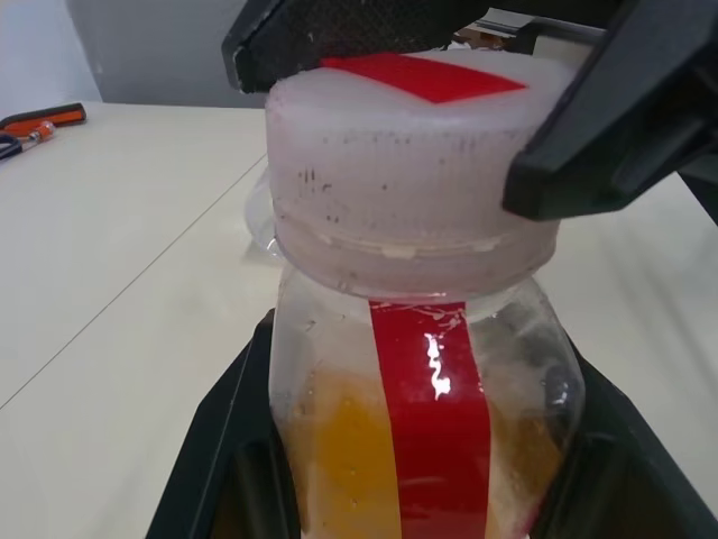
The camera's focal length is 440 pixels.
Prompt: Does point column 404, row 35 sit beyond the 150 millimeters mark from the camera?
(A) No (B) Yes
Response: (A) No

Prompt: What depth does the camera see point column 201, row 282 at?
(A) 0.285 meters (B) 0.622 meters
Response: (A) 0.285 meters

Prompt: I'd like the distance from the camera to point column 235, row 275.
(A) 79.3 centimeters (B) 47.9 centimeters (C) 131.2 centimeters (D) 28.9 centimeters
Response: (D) 28.9 centimeters

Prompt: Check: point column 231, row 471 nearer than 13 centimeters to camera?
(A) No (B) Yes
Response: (B) Yes

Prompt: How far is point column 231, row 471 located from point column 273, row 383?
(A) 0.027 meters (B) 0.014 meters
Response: (B) 0.014 meters

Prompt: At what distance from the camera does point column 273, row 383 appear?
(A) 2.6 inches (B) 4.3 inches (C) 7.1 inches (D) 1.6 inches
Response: (A) 2.6 inches

